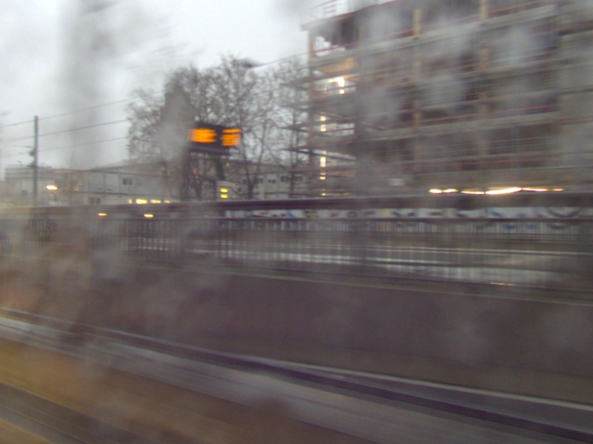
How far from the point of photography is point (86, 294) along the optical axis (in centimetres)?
1361

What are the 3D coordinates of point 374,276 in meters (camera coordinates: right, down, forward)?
(1.17, 0.80, 9.42)

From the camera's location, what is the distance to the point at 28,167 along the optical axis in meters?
47.5

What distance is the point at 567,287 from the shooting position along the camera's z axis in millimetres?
7879

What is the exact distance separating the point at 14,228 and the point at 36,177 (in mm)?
34063

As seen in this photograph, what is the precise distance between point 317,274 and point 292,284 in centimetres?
97

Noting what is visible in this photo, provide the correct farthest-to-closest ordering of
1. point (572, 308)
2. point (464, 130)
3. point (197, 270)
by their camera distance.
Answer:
point (464, 130), point (197, 270), point (572, 308)

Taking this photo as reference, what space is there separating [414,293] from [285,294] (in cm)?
231

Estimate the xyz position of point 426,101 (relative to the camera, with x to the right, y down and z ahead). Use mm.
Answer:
(10982, -10068, 52715)

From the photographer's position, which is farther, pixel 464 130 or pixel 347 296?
pixel 464 130

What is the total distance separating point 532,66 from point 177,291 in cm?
3815

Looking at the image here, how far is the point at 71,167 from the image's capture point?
44.9 metres

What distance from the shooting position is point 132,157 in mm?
65145

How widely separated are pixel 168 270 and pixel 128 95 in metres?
56.5

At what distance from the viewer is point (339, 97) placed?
5217 cm

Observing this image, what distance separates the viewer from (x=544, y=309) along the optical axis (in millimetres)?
7768

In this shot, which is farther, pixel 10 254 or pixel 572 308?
pixel 10 254

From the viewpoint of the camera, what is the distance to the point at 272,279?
10328 millimetres

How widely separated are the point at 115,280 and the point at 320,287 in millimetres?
5484

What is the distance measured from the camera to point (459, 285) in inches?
367

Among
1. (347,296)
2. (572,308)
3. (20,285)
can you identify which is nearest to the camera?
(572,308)

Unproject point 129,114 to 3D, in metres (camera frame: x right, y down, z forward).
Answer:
(-18.70, -11.73, 65.86)

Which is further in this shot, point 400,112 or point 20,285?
point 400,112
